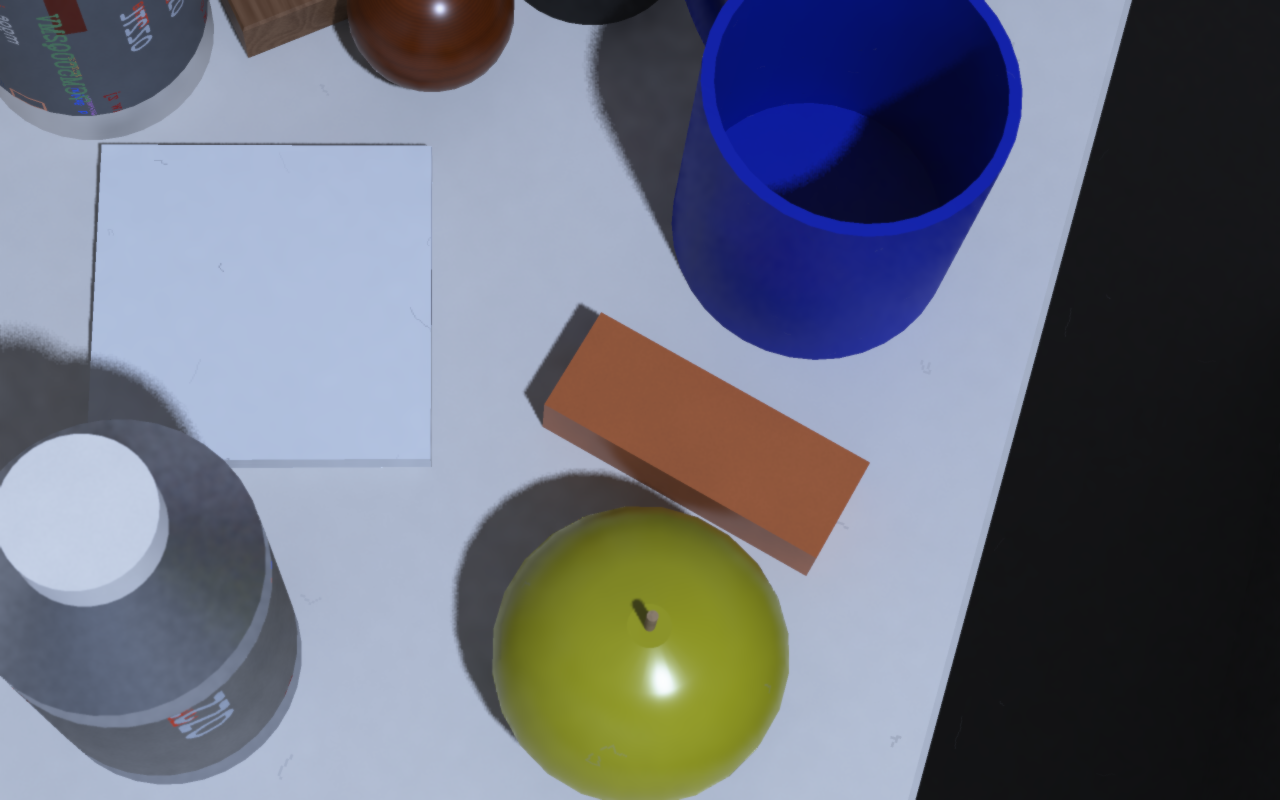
> How far does the block located at [703, 443] lie from the point of view of this shot?
56.0cm
> need distance the spot at [285, 550] to the block located at [703, 443]
10.6cm
> what is the distance from camera to the tile located at [268, 300] minus the distance to the bottle located at [143, 601]
13.6cm
> For the spot at [291, 61] and the spot at [826, 261], which is farther from the camera?
The spot at [291, 61]
